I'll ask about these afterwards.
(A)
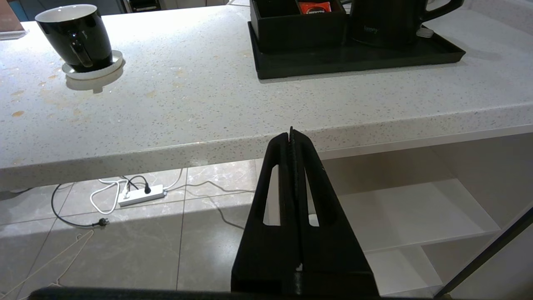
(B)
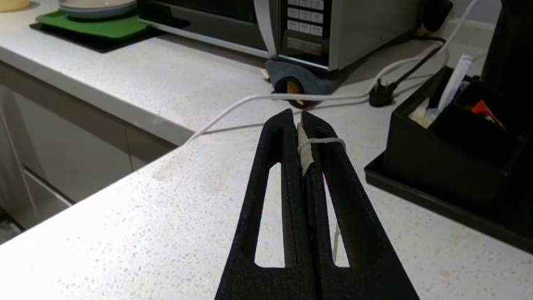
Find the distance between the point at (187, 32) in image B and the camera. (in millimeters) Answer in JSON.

{"estimate_mm": 870}

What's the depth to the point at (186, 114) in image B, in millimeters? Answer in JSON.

{"estimate_mm": 663}

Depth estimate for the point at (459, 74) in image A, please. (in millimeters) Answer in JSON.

{"estimate_mm": 419}

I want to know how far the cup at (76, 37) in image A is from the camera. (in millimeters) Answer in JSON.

{"estimate_mm": 424}

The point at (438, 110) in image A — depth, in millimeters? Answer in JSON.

{"estimate_mm": 355}

